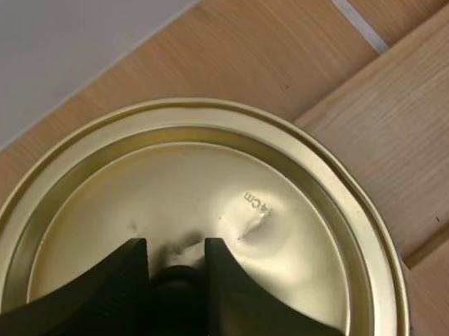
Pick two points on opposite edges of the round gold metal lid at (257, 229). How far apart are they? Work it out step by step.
Real span ~ 15.6 cm
Edge pixels: (7, 200), (393, 246)
Span in the image = sqrt((393 - 7)**2 + (246 - 200)**2) = 389 px
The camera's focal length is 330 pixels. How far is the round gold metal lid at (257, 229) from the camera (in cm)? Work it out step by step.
Distance from the camera = focal length * real span / span in the image = 330 * 15.6 / 389 = 13.2 cm
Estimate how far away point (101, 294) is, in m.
0.081
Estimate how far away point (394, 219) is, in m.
0.277
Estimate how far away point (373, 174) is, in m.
0.281
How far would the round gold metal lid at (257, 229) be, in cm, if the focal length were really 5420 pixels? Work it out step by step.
Distance from the camera = focal length * real span / span in the image = 5420 * 15.6 / 389 = 217.4 cm
